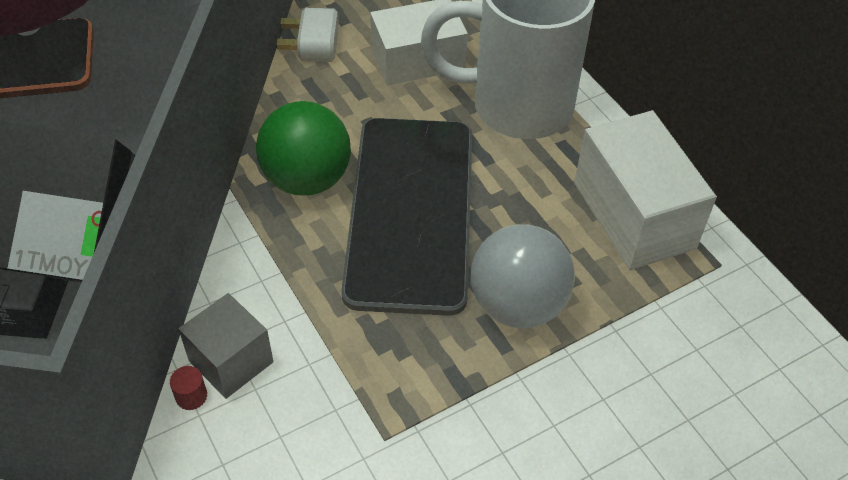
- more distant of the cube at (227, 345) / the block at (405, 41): block
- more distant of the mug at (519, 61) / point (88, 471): mug at (519, 61)
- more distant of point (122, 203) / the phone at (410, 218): phone at (410, 218)
